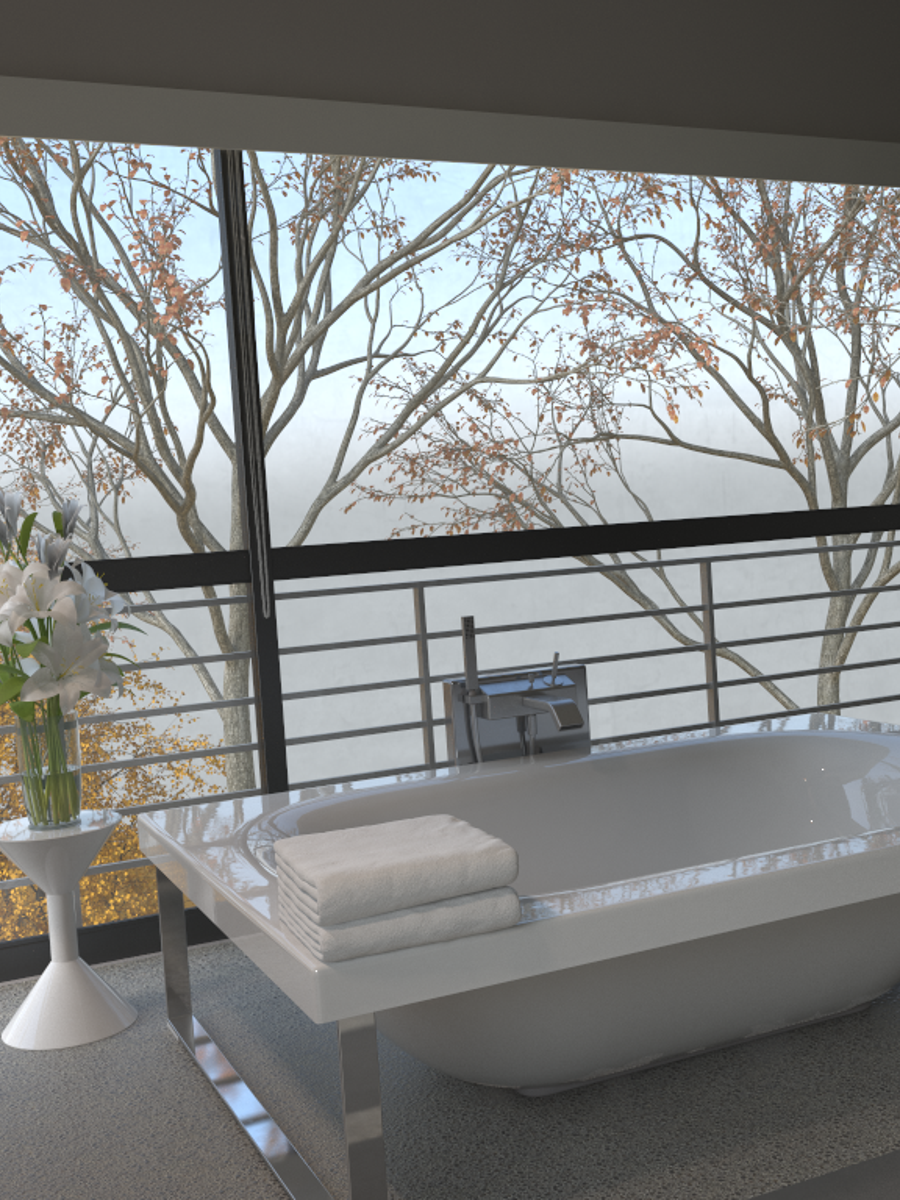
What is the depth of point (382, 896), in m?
2.108
